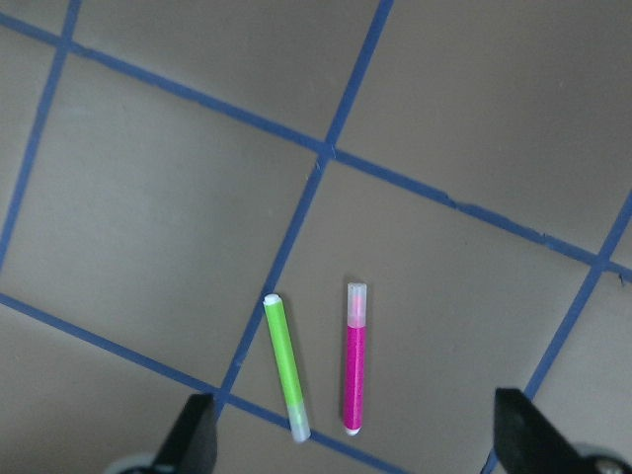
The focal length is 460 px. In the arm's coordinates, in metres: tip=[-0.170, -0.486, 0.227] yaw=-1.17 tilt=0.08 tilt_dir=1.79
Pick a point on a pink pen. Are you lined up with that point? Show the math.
Pink pen: at (356, 290)
Where the gripper would land: (355, 278)
Gap right in the picture ≈ 0.001 m
Gap up in the picture ≈ -0.009 m
Picture right, in the arm's axes = (cos(yaw), sin(yaw)) = (cos(-1.17), sin(-1.17)) = (0.390, -0.921)
Picture up, in the arm's axes = (-sin(yaw), cos(yaw)) = (0.921, 0.390)
Move = gap right × picture right + gap up × picture up = 0.001 × (0.390, -0.921) + (-0.009) × (0.921, 0.390) = (-0.008, -0.004) m
Target = tip + move = (-0.170, -0.486) + (-0.008, -0.004) = (-0.178, -0.490) m
Distance to move = √((-0.008)² + (-0.004)²) = 0.009 m
Lined up (within 0.02 m)? 0.009 < 0.02, so yes
